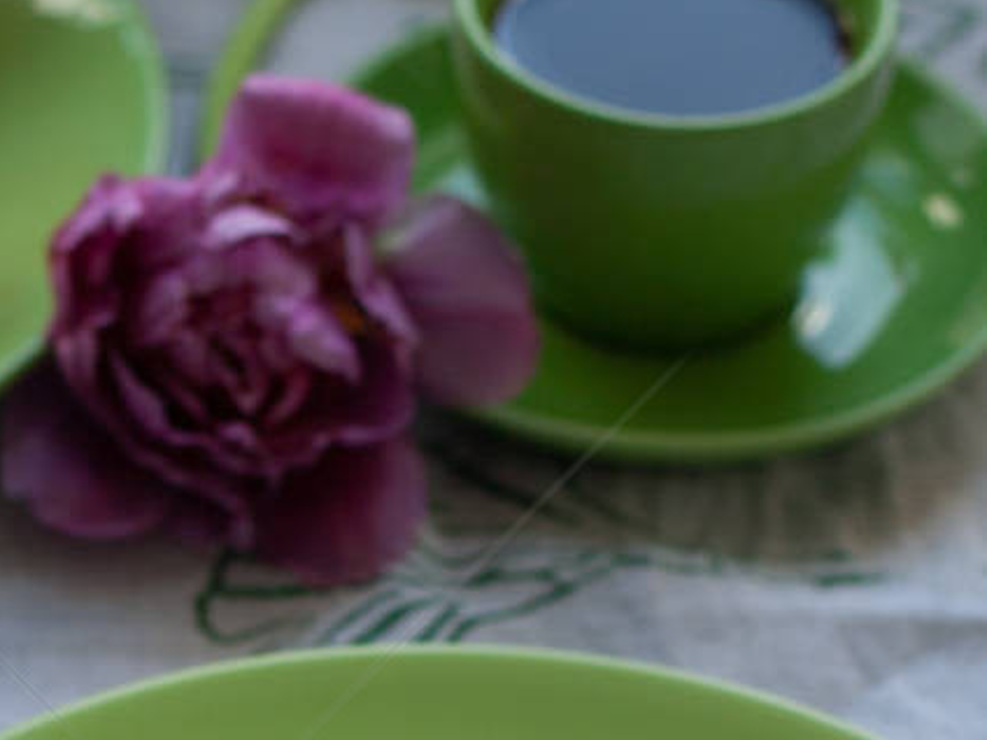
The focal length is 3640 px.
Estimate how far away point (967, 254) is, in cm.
58.5
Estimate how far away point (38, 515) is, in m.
0.551
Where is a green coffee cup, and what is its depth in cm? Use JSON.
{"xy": [669, 173], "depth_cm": 54.3}
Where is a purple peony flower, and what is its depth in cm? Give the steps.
Position in the image: (264, 343)
Opposite edges: (36, 513), (455, 198)
Apparent span = sqrt((455 - 36)^2 + (513 - 198)^2) = 524 px
Real span: about 7.9 cm
Depth = focal length * real span / apparent span = 3640 * 7.9 / 524 = 54.9 cm
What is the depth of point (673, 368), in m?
0.573
